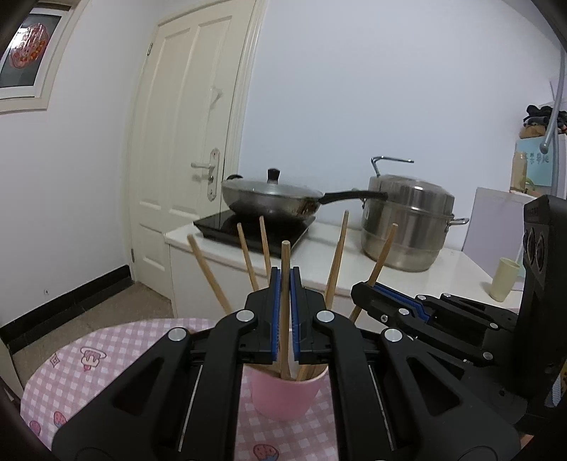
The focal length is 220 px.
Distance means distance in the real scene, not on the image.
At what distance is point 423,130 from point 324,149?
432 millimetres

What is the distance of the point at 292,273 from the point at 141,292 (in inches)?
66.20

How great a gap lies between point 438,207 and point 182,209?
3.782ft

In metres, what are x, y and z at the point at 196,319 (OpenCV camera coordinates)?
(-0.166, 0.187, 0.352)

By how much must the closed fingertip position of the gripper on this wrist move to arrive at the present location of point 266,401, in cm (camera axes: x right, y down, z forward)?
(-2.1, 16.4, 4.6)

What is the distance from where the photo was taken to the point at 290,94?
0.830m

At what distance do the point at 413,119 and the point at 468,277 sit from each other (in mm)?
627

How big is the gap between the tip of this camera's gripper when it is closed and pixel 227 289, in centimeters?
41.6

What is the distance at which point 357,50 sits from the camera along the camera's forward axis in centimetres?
70.4

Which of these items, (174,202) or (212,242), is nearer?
(212,242)

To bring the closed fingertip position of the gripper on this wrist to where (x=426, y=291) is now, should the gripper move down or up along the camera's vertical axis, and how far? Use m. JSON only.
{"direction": "down", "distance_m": 0.135}

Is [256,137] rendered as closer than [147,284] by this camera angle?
Yes

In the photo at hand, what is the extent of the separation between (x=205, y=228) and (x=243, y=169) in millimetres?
481

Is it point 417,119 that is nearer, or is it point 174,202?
point 417,119

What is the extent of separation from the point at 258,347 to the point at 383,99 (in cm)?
93.6

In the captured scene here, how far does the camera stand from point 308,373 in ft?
0.580

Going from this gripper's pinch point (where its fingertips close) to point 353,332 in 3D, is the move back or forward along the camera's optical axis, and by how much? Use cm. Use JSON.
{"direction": "back", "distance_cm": 6.3}

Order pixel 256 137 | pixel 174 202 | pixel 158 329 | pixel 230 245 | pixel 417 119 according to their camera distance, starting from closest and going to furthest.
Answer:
pixel 158 329
pixel 230 245
pixel 417 119
pixel 256 137
pixel 174 202

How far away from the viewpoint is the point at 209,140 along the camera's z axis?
974 millimetres

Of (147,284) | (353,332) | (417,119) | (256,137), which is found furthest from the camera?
(147,284)

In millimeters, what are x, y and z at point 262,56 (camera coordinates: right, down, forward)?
(-111, -758, 821)

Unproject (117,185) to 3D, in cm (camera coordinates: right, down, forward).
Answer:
(-119.0, -23.3, 120.2)

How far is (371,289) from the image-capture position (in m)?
0.138

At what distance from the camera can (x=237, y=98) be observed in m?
0.888

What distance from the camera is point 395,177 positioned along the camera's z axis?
53.9 centimetres

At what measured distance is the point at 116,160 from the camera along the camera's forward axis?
3.757 ft

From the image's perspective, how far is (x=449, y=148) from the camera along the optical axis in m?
0.688
